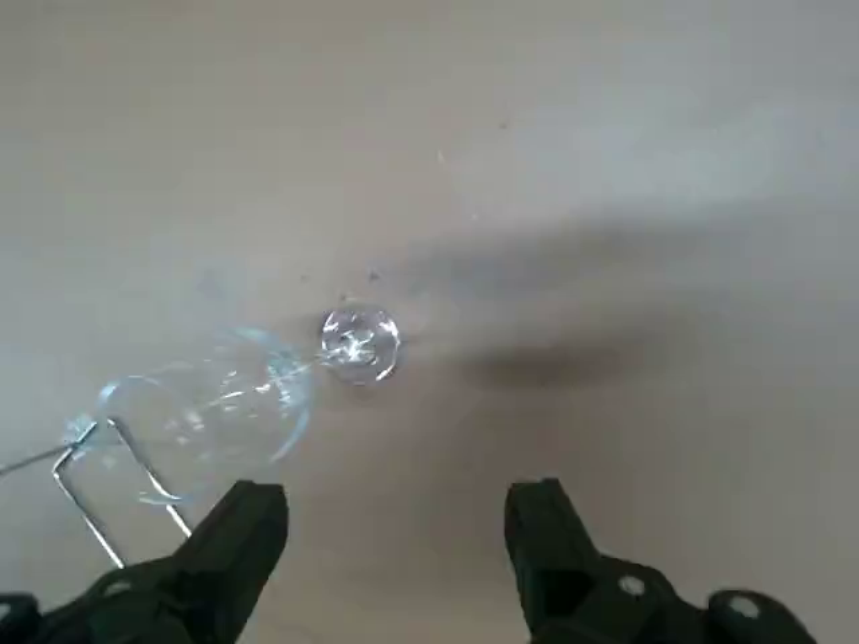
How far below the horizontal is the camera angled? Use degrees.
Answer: 67 degrees.
